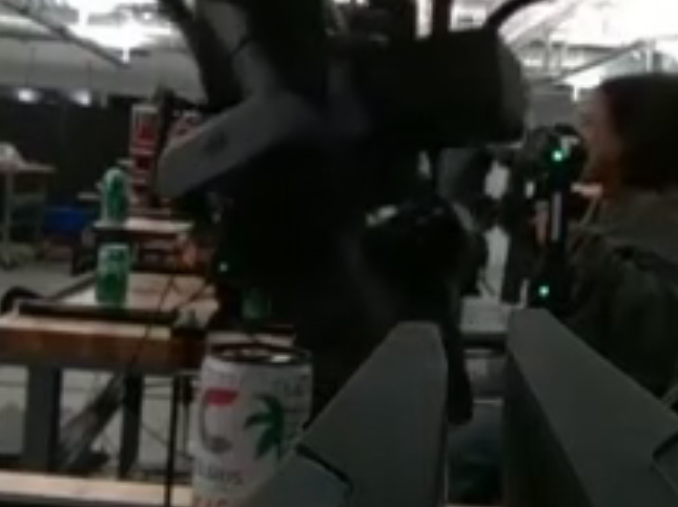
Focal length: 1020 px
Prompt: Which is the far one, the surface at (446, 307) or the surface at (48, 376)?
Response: The surface at (48, 376) is farther.

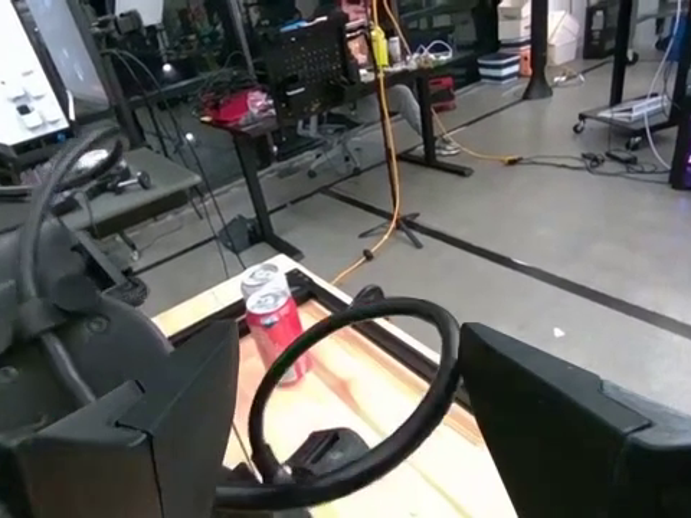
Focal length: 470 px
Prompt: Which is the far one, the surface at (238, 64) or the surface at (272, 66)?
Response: The surface at (238, 64) is farther.

